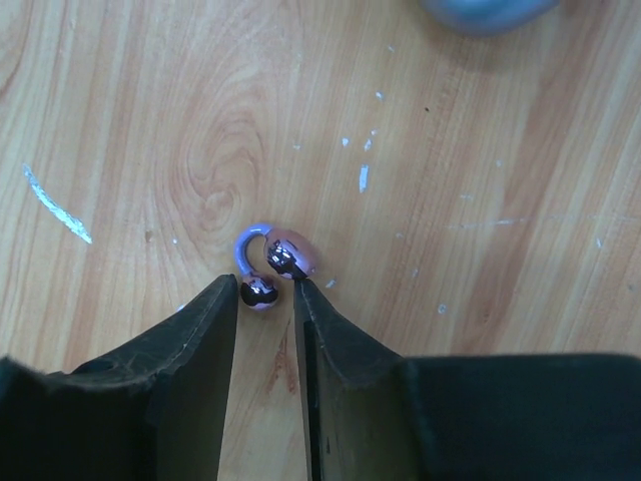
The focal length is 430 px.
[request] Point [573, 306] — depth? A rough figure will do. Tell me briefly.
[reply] Somewhere near 6 in.
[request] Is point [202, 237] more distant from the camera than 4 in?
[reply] yes
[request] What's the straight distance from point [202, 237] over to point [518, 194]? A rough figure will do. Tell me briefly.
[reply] Best guess: 4 in.
